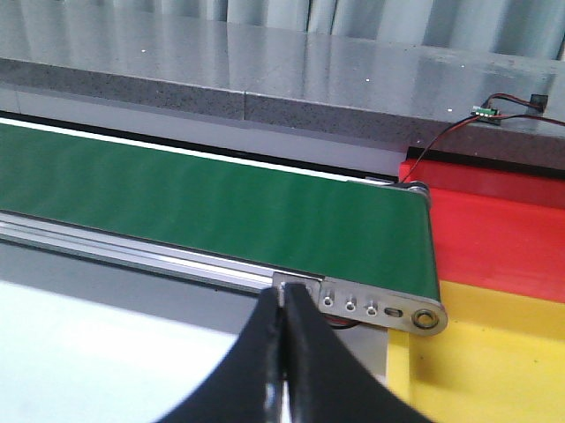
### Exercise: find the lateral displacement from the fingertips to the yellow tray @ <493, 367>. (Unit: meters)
right: 0.152 m

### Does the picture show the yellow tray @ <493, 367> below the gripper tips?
yes

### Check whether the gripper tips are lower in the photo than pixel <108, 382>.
no

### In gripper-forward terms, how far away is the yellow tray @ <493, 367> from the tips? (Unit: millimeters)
161 mm

